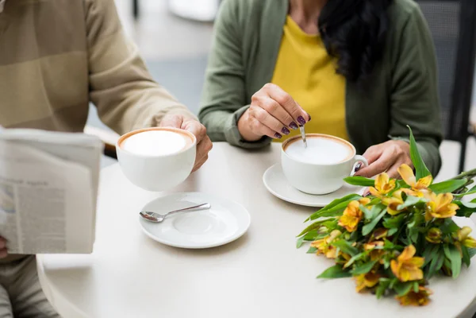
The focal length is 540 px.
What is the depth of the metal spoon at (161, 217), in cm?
89.6
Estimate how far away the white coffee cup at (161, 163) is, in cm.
86.3
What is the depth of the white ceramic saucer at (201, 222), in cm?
88.4
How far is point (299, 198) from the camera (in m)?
0.997
